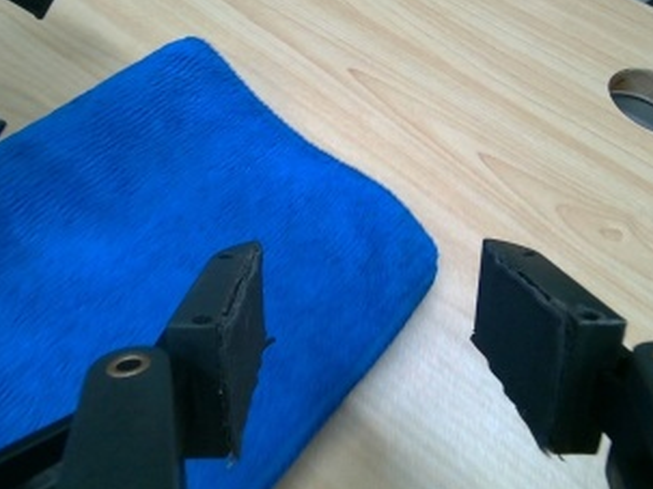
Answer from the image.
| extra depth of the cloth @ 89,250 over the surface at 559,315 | 8.9 cm |
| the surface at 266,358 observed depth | 14.3 cm |
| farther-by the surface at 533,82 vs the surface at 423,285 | 7.2 cm |
